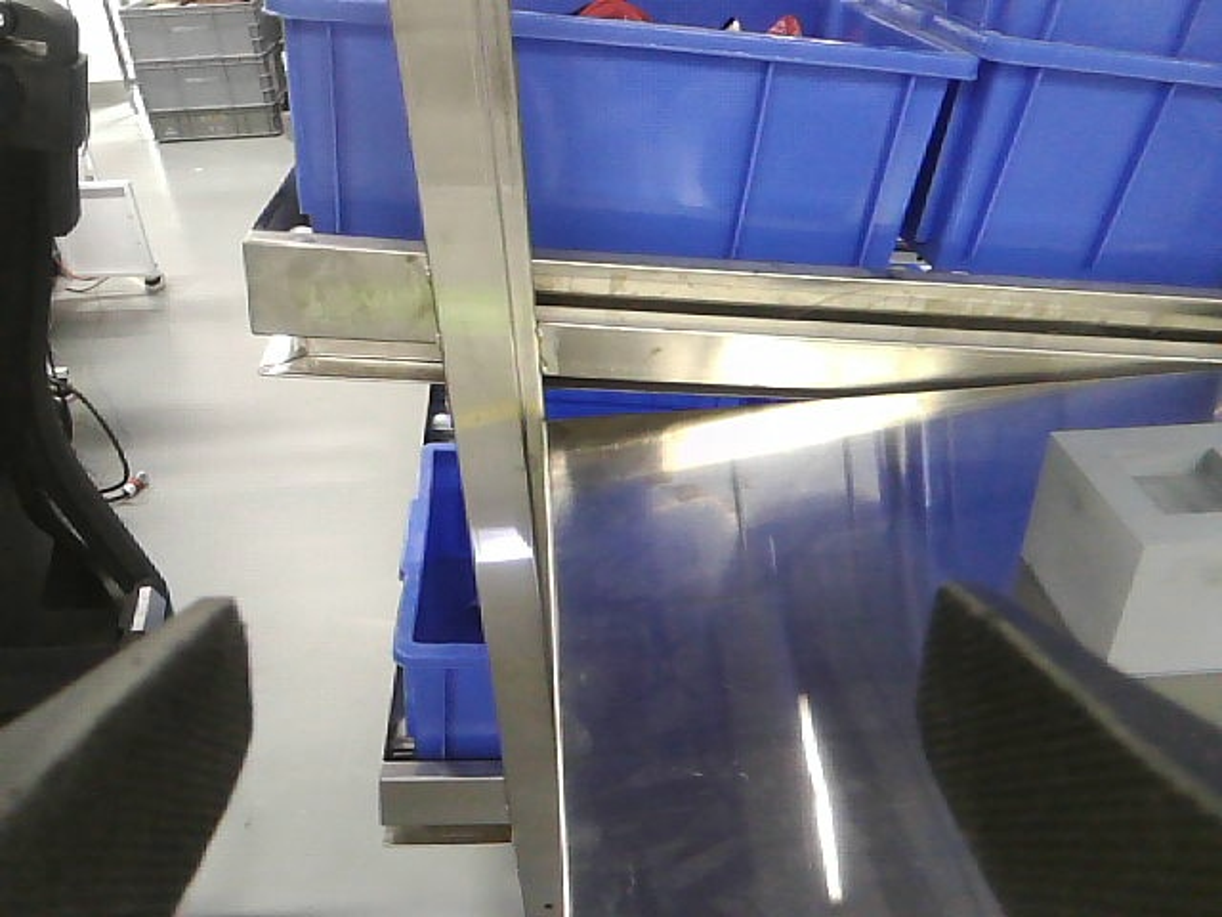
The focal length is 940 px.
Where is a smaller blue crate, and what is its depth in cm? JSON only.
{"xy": [468, 705], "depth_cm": 88.3}
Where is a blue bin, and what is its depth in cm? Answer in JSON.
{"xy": [680, 138], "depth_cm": 65.6}
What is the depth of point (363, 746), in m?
1.390
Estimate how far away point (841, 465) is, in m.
0.590
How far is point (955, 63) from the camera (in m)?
0.630
